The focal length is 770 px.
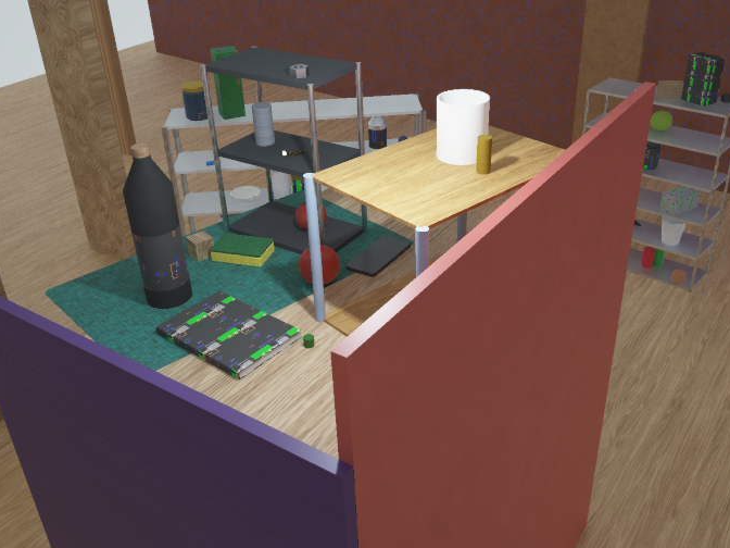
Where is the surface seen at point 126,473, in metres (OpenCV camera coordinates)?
(-0.348, 0.291, 1.130)

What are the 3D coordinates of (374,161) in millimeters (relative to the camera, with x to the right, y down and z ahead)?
(16, -191, 1314)

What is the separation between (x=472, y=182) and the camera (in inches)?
48.33

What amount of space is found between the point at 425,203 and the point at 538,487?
674mm

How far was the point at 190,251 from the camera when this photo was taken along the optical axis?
163.7cm

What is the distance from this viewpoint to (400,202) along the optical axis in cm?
117.4

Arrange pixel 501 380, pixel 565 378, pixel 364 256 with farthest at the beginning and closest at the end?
pixel 364 256, pixel 565 378, pixel 501 380

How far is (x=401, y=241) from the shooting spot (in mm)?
1647

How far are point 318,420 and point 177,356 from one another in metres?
0.309

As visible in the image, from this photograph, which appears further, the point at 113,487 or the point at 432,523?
the point at 113,487

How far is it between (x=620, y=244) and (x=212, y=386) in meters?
0.839

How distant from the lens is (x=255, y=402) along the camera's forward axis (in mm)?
1230

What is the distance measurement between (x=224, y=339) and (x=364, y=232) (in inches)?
18.75

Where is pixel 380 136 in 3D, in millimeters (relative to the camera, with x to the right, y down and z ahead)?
(53, -462, 2602)

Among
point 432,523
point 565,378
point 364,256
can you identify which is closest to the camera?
point 432,523

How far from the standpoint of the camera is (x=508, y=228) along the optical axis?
3.342 ft

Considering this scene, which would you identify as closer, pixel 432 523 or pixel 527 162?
pixel 432 523

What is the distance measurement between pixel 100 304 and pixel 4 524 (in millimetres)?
1013

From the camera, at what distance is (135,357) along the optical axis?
1345 millimetres

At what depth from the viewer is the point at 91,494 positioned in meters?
1.245

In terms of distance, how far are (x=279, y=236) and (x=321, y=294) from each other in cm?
33.7

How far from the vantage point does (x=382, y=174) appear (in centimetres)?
126.6
